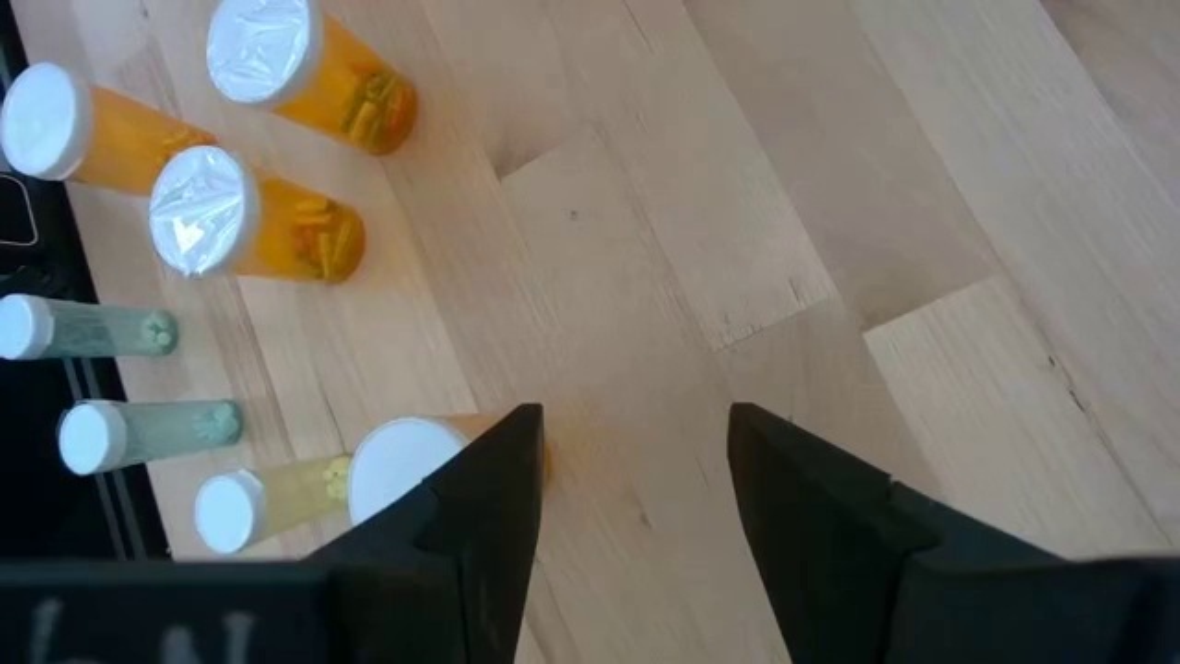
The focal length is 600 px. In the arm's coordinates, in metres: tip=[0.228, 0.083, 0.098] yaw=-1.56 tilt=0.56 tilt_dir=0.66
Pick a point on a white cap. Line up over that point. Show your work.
White cap: at (47, 117)
Where the gripper would land: (728, 409)
Gap right in the picture ≈ -0.248 m
Gap up in the picture ≈ 0.112 m
Picture right, in the arm's axes = (cos(yaw), sin(yaw)) = (cos(-1.56), sin(-1.56)) = (0.011, -1.000)
Picture up, in the arm's axes = (-sin(yaw), cos(yaw)) = (1.000, 0.011)
Move = gap right × picture right + gap up × picture up = -0.248 × (0.011, -1.000) + 0.112 × (1.000, 0.011) = (0.109, 0.249) m
New position = tip + move = (0.228, 0.083) + (0.109, 0.249) = (0.337, 0.332) m
Distance to move = √(0.109² + 0.249²) = 0.272 m
Lined up before the move (within 0.02 m)? 0.272 ≥ 0.02, so no
